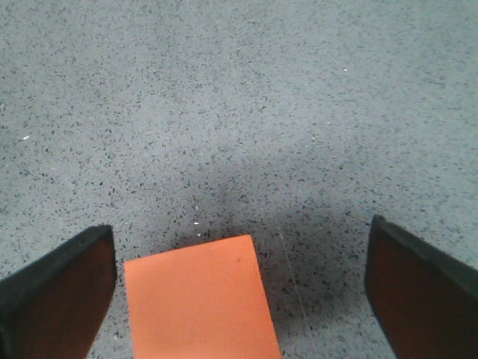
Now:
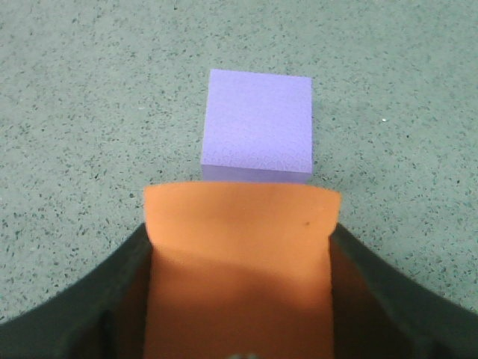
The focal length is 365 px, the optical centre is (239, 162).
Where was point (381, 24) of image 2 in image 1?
[24, 34]
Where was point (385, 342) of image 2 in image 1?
on the gripper
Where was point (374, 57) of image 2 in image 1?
[14, 72]
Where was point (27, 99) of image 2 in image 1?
out of view
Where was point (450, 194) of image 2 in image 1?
[94, 198]
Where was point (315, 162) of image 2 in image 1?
out of view
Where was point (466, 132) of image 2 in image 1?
[114, 127]
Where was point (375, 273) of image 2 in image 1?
on the gripper
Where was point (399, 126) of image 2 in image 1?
[40, 141]
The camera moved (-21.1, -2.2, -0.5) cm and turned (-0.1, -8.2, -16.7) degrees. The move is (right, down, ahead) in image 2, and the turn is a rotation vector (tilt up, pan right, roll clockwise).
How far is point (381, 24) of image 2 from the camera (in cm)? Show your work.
Match in image 1: (24, 34)
Lens distortion: small
Without the rotation = (24, 34) rotated by (0.1, 8.2, 16.7) degrees = (130, -5)
Parallax in x = 130 − 381 = -251 px
Pixels from centre = 130 − 239 = -109 px
Depth = (focal length × move right − pixels from centre × move ahead) / parallax = (365 × (-21.1) − (-109) × (-0.5)) / (-251) = (-7701.5 − 54.5) / (-251) = -7756 / (-251) = 30.9 cm
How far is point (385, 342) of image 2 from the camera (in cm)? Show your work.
Match in image 1: it moves with the camera, so can't triangulate
Depth by eye ≈ 7.3 cm
